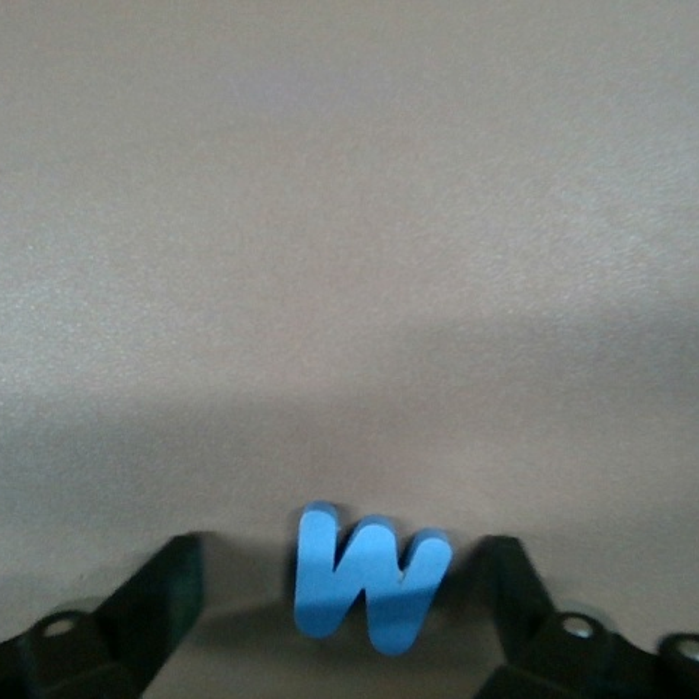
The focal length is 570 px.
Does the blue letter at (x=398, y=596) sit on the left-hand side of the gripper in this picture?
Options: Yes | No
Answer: No
